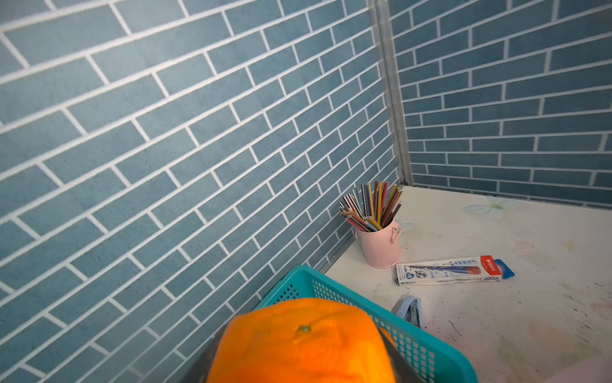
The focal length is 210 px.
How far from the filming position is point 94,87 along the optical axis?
0.993ft

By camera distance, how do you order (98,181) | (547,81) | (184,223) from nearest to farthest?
(98,181) < (184,223) < (547,81)

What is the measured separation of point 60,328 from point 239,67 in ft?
1.64

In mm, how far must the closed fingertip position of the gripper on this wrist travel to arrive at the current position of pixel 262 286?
467

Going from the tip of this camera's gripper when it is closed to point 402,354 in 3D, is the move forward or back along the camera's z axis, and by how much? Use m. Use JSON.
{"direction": "back", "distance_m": 0.020}

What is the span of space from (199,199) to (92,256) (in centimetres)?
17.5

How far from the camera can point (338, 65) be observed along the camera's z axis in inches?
21.48

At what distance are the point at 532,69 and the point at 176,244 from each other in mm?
789

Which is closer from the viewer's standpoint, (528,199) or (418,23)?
(418,23)

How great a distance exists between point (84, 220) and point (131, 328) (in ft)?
0.64

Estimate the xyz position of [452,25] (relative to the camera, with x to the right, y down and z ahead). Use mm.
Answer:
(357, -395, 495)

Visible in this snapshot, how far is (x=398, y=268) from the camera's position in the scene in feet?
1.66

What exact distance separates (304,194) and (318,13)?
1.268ft

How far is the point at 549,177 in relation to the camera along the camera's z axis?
0.52 metres

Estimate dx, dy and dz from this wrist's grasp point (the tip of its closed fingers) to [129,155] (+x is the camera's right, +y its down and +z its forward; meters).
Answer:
(-0.265, -0.131, 0.244)

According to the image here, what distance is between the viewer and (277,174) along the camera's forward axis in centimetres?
49.8

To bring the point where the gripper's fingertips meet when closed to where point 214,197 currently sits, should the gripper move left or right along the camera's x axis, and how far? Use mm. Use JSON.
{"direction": "left", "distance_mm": 165}

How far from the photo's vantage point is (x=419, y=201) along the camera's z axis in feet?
2.21

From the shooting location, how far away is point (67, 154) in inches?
11.78

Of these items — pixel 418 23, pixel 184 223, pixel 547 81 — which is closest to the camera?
pixel 184 223

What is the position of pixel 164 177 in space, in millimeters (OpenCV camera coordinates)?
(-230, -51, 371)

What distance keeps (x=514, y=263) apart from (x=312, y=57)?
59.1 cm

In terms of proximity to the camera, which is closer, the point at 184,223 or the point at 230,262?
the point at 184,223

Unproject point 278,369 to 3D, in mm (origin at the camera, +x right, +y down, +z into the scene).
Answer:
(-6, 45, 64)

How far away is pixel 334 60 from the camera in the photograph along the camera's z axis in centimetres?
53.5

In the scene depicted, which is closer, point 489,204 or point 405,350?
point 405,350

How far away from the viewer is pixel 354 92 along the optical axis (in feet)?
1.96
